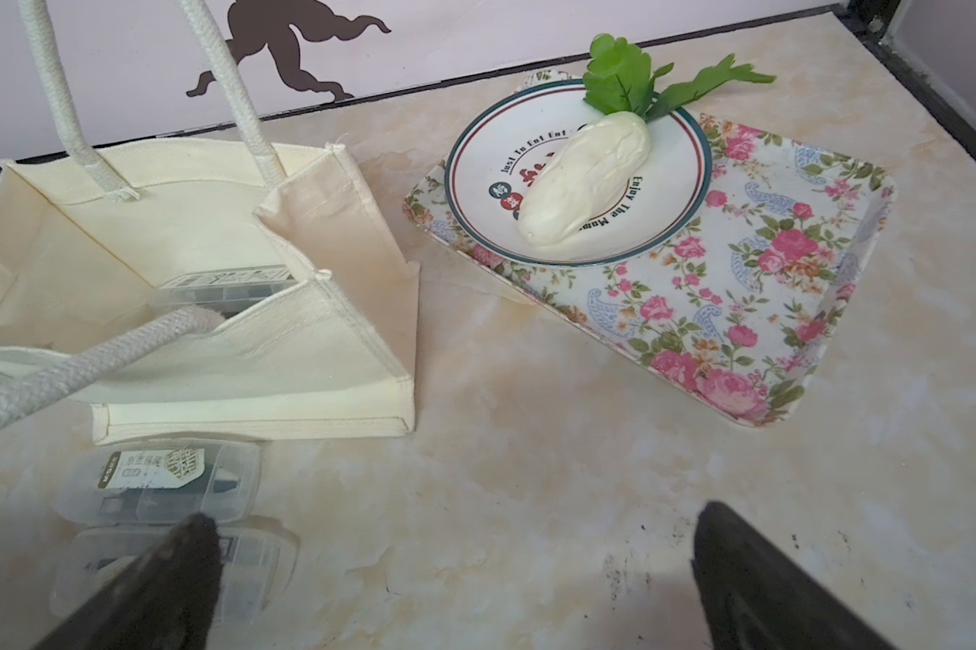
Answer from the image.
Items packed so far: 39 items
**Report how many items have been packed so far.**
So far, 39 items have been packed.

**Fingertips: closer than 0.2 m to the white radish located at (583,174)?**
no

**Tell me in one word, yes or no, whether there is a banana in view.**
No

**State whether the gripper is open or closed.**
The gripper is open.

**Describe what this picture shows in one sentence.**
A cream fabric bag with rope handles, some clear plastic cases and a floral tray holding a plate with a white radish sit on a beige marbled surface, with two dark gripper fingers at the bottom edge.

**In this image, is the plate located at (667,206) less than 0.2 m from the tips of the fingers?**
no

